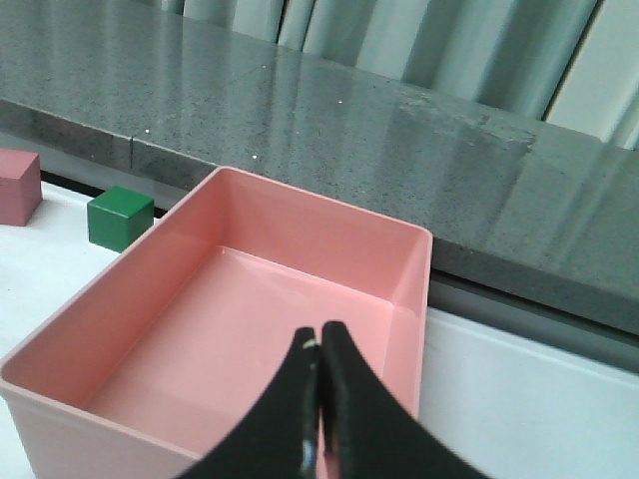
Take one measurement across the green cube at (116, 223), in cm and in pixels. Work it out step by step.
Real size ~ 6.5 cm
Opposite edges: (108, 247), (128, 190)
Size in pixels = sqrt((128 - 108)**2 + (247 - 190)**2) = 60 px
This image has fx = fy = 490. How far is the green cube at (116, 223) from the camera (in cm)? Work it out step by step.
Distance from the camera = focal length * real size / size in pixels = 490 * 6.5 / 60 = 53.1 cm
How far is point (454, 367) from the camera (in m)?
0.49
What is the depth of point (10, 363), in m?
0.28
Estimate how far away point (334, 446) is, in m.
0.08
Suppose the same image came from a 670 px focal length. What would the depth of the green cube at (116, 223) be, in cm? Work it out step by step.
Distance from the camera = focal length * real size / size in pixels = 670 * 6.5 / 60 = 72.6 cm
